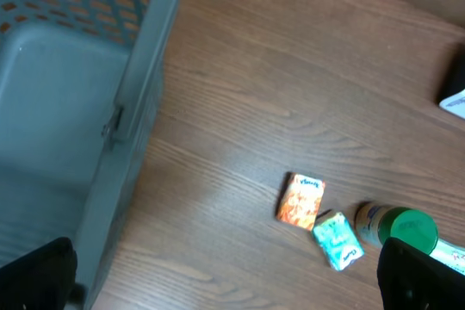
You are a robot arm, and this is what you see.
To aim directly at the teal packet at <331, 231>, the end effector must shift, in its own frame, down.
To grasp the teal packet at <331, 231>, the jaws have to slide right.
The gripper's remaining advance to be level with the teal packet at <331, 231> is 10 inches.
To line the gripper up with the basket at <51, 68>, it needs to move 9 inches left.
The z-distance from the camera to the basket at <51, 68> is 16 inches.
